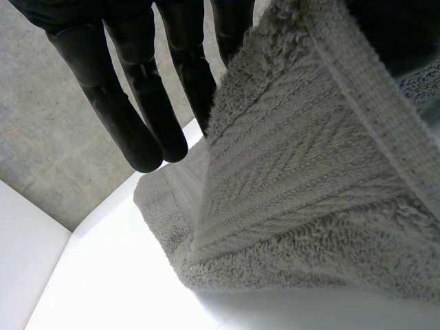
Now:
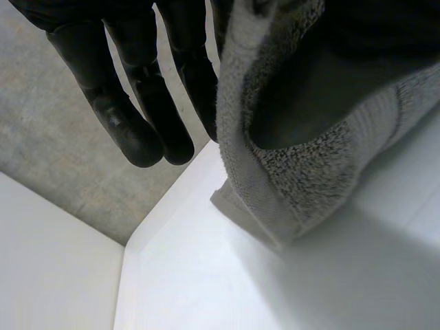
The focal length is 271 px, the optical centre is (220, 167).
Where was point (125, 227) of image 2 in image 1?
[76, 212]
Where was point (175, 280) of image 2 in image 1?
[98, 271]
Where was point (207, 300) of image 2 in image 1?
[117, 294]
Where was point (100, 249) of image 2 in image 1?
[41, 232]
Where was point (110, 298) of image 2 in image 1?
[37, 284]
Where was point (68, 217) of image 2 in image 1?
[11, 193]
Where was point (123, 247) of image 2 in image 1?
[70, 233]
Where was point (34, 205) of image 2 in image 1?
out of view
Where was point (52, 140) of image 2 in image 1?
[5, 108]
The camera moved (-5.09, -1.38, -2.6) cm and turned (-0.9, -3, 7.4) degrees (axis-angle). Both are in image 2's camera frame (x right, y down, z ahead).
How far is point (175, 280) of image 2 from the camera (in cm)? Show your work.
Same point in image 1: (98, 271)
Lens distortion: small
Without the rotation = (98, 271) rotated by (0.9, 3, -7.4) degrees = (129, 278)
Parallax in x = 129 - 175 = -46 px
Pixels from centre = 129 - 220 = -91 px
Depth = (focal length * move right - pixels from centre * move ahead) / parallax = (271 * (-5.09) - (-91) * (-2.6)) / (-46) = (-1379.39 - 236.6) / (-46) = -1615.99 / (-46) = 35.1 cm
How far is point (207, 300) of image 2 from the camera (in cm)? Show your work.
Same point in image 1: (117, 294)
Lens distortion: small
Without the rotation = (117, 294) rotated by (0.9, 3, -7.4) degrees = (150, 298)
Parallax in x = 150 - 207 = -57 px
Pixels from centre = 150 - 220 = -70 px
Depth = (focal length * move right - pixels from centre * move ahead) / parallax = (271 * (-5.09) - (-70) * (-2.6)) / (-57) = (-1379.39 - 182) / (-57) = -1561.39 / (-57) = 27.4 cm
